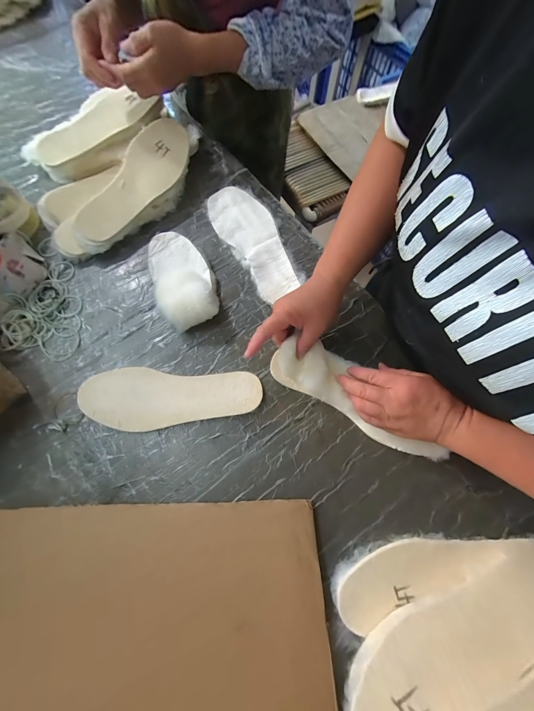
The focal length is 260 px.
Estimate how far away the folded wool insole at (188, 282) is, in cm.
42.9
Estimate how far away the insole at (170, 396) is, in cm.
38.5
